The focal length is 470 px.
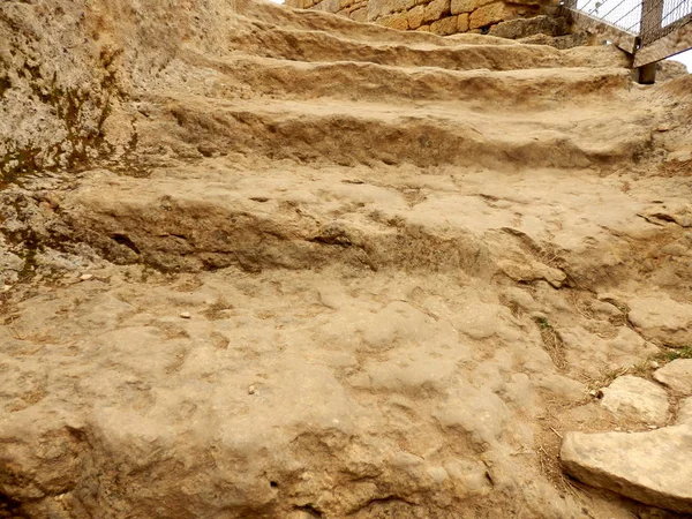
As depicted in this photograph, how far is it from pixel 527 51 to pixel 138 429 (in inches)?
157

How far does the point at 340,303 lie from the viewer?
172 centimetres

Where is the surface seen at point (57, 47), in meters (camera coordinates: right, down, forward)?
(-1.20, -0.88, 1.96)

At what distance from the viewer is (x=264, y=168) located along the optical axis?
2.32 m

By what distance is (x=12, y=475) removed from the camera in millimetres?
1053

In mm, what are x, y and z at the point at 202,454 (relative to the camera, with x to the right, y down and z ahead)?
(-340, 463, 1115)

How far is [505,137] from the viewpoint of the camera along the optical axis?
2.69 meters

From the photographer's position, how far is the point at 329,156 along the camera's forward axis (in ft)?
8.21

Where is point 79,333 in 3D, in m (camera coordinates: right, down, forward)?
(-0.79, 0.22, 1.40)

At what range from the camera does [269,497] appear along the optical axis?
1102 millimetres

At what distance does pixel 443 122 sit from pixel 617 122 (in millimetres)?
1088

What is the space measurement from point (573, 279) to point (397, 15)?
24.6 ft

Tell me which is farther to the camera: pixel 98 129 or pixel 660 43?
pixel 660 43

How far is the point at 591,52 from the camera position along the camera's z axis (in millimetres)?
3859

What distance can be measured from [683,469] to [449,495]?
0.60 metres

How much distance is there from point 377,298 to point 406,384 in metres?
0.44

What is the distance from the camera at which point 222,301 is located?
1.68 meters

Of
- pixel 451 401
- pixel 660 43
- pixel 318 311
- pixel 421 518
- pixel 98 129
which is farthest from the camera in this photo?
pixel 660 43

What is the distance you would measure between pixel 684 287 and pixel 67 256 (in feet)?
7.97

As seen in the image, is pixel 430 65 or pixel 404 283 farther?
pixel 430 65

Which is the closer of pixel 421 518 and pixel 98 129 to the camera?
pixel 421 518

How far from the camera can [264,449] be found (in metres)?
1.14

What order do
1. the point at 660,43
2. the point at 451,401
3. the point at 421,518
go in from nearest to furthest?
the point at 421,518 < the point at 451,401 < the point at 660,43
